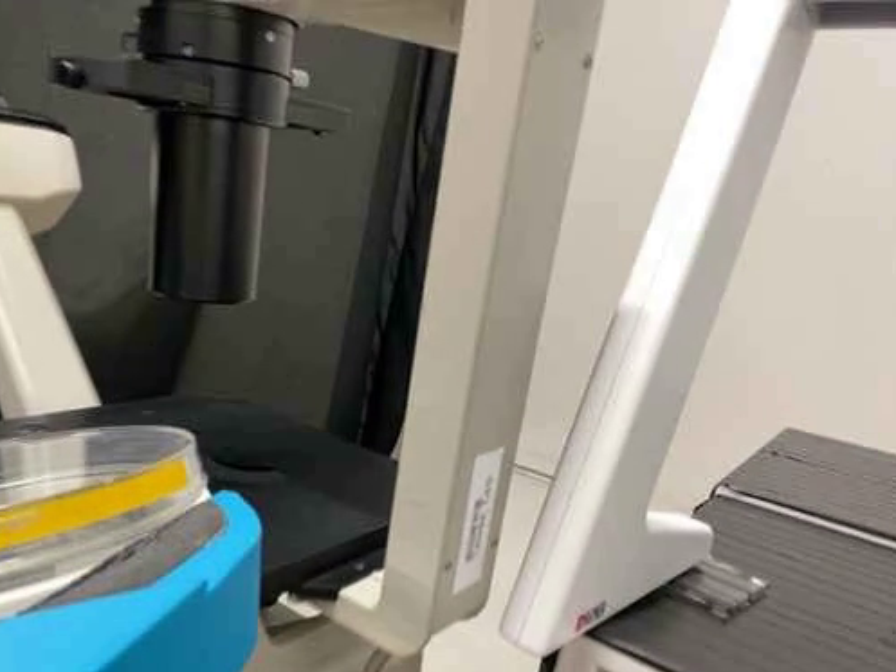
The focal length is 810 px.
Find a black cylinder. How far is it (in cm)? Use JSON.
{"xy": [208, 157], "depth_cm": 31.1}
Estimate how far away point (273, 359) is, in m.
1.065
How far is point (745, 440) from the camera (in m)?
0.885
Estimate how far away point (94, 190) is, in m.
0.807
